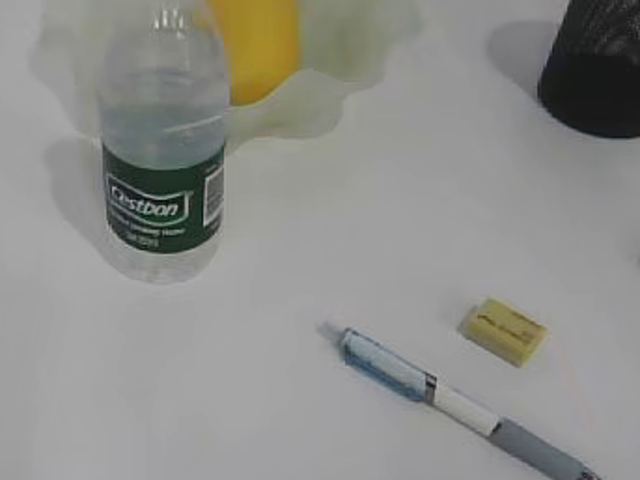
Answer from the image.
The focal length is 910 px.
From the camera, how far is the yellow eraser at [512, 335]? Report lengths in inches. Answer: 17.5
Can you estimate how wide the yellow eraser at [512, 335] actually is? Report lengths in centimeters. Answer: 3.4
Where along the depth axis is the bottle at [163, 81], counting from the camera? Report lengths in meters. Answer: 0.385
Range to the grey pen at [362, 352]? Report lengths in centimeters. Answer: 44.0
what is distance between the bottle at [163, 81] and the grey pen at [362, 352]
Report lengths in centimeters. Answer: 15.7
